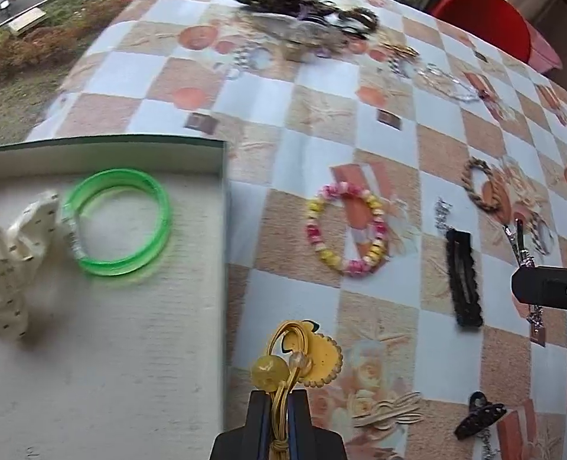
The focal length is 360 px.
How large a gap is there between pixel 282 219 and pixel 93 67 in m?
0.251

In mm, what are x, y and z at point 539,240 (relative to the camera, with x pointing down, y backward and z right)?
(-4, -322, 272)

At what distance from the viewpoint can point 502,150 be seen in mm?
373

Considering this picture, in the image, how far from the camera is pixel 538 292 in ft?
0.466

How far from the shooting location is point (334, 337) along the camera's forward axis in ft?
0.764

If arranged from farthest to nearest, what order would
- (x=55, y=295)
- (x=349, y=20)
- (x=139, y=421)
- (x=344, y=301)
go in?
1. (x=349, y=20)
2. (x=344, y=301)
3. (x=55, y=295)
4. (x=139, y=421)

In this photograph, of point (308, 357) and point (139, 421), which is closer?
point (308, 357)

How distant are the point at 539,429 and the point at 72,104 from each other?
1.674 feet

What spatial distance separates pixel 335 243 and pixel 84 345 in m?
0.186

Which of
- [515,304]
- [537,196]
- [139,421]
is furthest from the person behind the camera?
[537,196]

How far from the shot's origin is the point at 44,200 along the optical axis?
0.180 meters

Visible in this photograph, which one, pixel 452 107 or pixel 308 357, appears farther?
pixel 452 107

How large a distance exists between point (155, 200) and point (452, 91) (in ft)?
1.213

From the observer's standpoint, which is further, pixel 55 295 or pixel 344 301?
pixel 344 301

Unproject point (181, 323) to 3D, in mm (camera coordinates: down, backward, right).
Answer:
(56, -214, -64)

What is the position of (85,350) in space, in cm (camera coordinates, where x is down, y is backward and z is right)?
(6.9, -19.2, -12.3)

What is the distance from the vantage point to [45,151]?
0.733 feet

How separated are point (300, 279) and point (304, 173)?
91 mm

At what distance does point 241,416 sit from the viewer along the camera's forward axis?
0.652 ft

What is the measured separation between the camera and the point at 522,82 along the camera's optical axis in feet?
1.598

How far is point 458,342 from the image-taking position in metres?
0.250

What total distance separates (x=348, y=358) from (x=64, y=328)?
0.616 feet

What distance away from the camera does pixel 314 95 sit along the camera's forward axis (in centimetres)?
33.7
